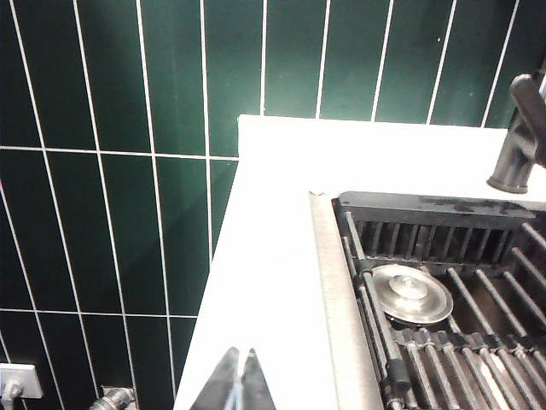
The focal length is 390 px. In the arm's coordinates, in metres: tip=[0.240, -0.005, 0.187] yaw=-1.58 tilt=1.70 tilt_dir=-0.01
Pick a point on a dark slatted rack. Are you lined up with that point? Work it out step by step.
Dark slatted rack: at (485, 339)
Where the gripper would land if it went straight down: below the picture
Error right in the picture ≈ 0.199 m
Error up in the picture ≈ 0.208 m
Picture right, in the arm's axes = (cos(yaw), sin(yaw)) = (cos(-1.58), sin(-1.58)) = (-0.009, -1.000)
Picture up, in the arm's axes = (-sin(yaw), cos(yaw)) = (1.000, -0.009)
Move = error right × picture right + error up × picture up = 0.199 × (-0.009, -1.000) + 0.208 × (1.000, -0.009) = (0.206, -0.201) m
Goal = tip + move = (0.240, -0.005) + (0.206, -0.201) = (0.446, -0.206) m
Distance to move = √(0.206² + (-0.201)²) = 0.288 m
Lined up (within 0.02 m)? 0.288 ≥ 0.02, so no
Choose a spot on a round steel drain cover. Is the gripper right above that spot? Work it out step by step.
Round steel drain cover: at (412, 293)
Where the gripper would land if it went straight down: below the picture
Error right in the picture ≈ 0.143 m
Error up in the picture ≈ 0.246 m
Picture right, in the arm's axes = (cos(yaw), sin(yaw)) = (cos(-1.58), sin(-1.58)) = (-0.009, -1.000)
Picture up, in the arm's axes = (-sin(yaw), cos(yaw)) = (1.000, -0.009)
Move = error right × picture right + error up × picture up = 0.143 × (-0.009, -1.000) + 0.246 × (1.000, -0.009) = (0.245, -0.145) m
Goal = tip + move = (0.240, -0.005) + (0.245, -0.145) = (0.485, -0.150) m
Distance to move = √(0.245² + (-0.145)²) = 0.285 m
Lined up (within 0.02 m)? 0.285 ≥ 0.02, so no
